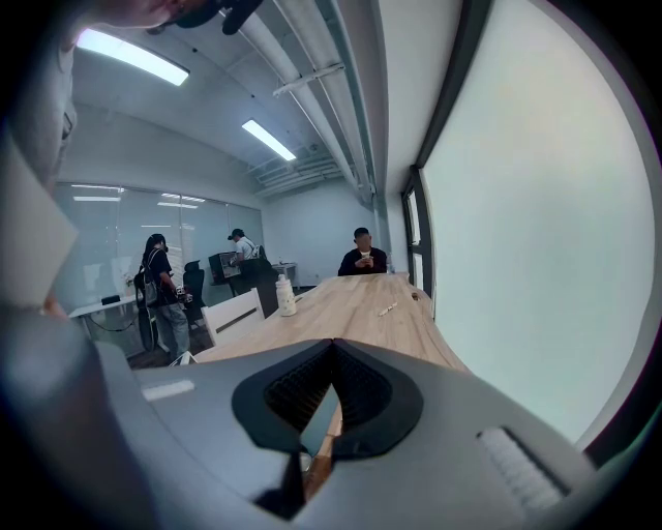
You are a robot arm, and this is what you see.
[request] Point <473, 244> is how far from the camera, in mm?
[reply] 683 millimetres
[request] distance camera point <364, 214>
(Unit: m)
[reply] 3.263 metres
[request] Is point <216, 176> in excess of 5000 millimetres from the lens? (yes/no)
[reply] no
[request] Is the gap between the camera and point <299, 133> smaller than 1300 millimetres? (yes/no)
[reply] no
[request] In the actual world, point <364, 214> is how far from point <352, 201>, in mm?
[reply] 413 millimetres
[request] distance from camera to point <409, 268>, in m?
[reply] 2.208 metres
